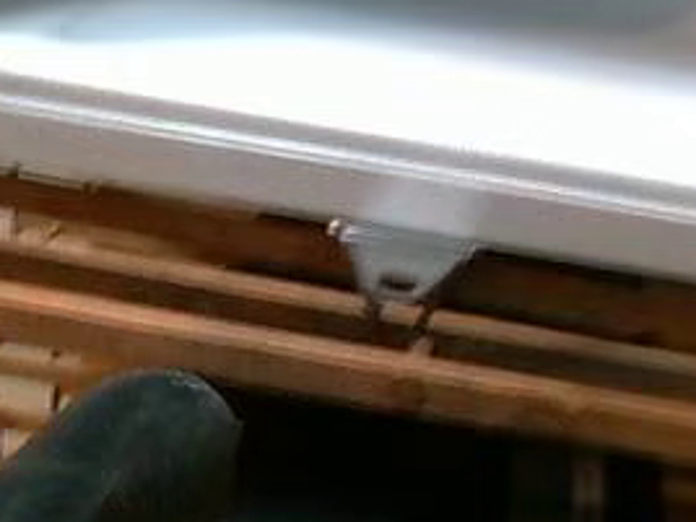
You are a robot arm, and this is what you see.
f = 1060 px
Point (372,310) appears at a camera distance of 299 millimeters.
Point (344,74) appears at a camera distance of 352 millimeters.
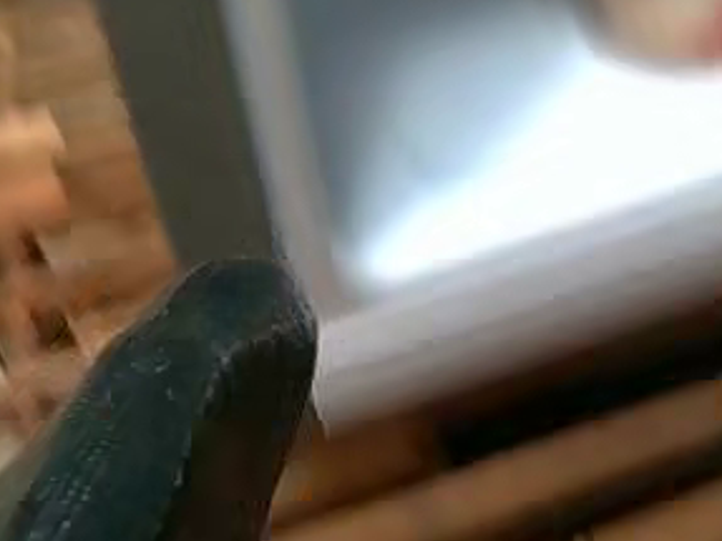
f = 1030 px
Point (630,149) appears at a camera distance of 266 millimeters.
Point (499,481) appears at a camera distance of 235 millimeters.
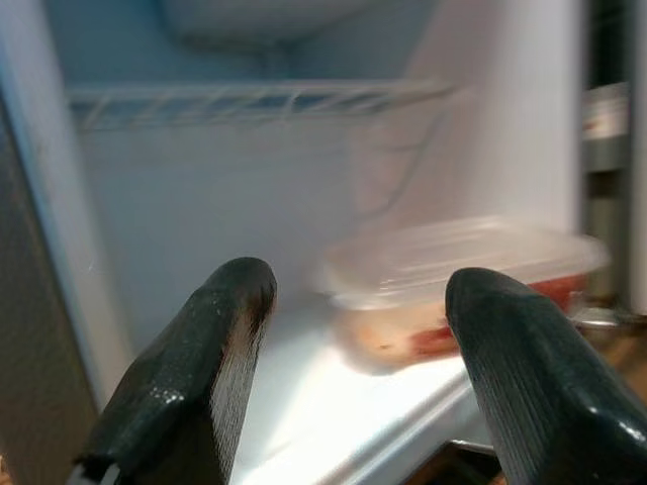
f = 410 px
Point (393,110) appears at a camera distance of 411 millimeters.
Point (180,15) appears at a camera distance of 412 millimeters.
